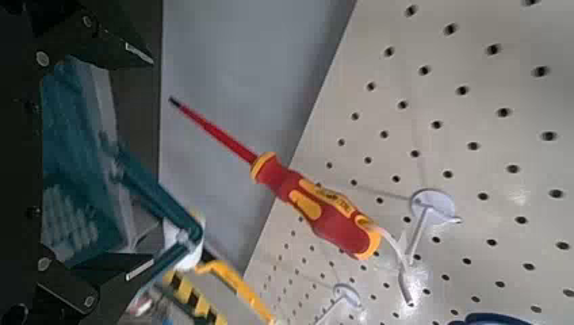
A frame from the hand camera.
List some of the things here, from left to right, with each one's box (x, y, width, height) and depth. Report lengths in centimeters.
red yellow screwdriver: [169, 98, 213, 162]; 18.7 cm
yellow tool: [195, 260, 80, 65]; 33.2 cm
white pegboard hook: [314, 283, 50, 42]; 35.1 cm
white pegboard hook: [405, 190, 57, 75]; 24.5 cm

